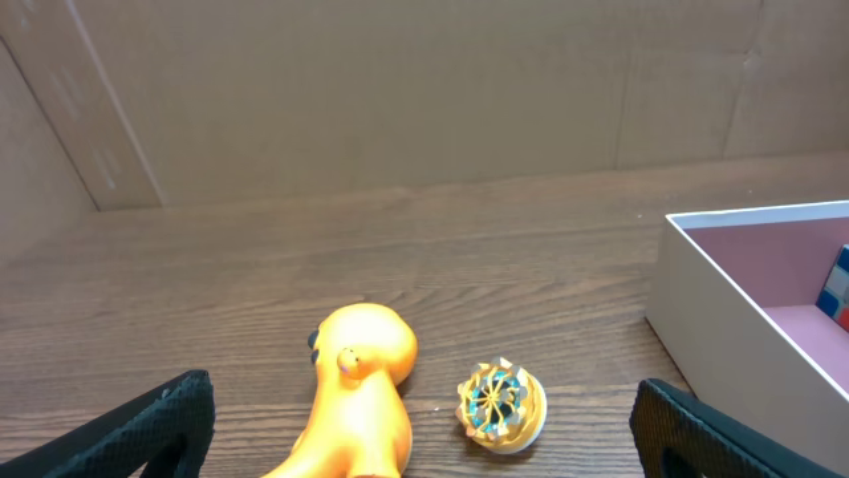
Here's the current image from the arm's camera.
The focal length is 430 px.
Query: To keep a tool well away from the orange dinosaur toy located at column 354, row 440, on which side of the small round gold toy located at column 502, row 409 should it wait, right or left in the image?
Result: right
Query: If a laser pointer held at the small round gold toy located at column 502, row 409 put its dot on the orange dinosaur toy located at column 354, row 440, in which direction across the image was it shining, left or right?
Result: left
